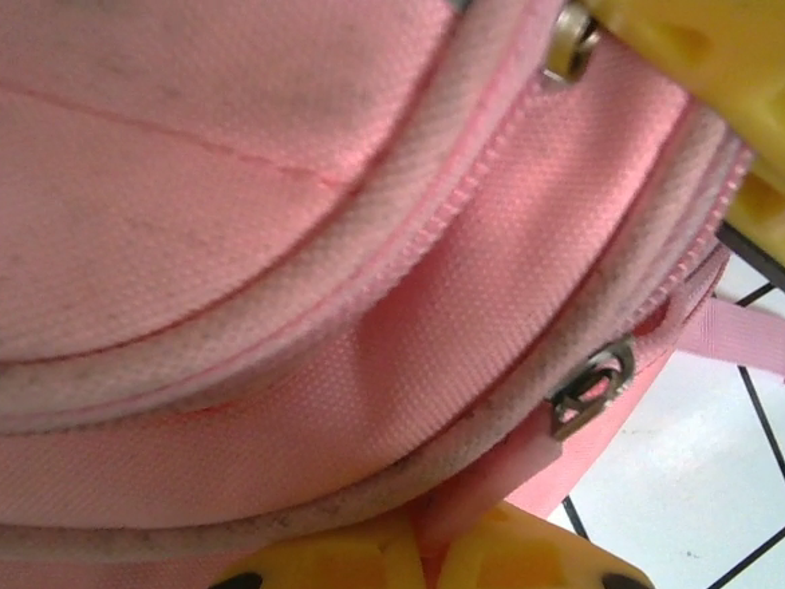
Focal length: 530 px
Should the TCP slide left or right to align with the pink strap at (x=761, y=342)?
Right.

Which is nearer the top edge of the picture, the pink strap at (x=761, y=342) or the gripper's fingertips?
The pink strap at (x=761, y=342).

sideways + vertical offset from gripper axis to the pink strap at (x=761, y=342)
5.9 inches right, 1.5 inches down.

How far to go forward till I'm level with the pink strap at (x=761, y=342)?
Approximately 5.3 inches.

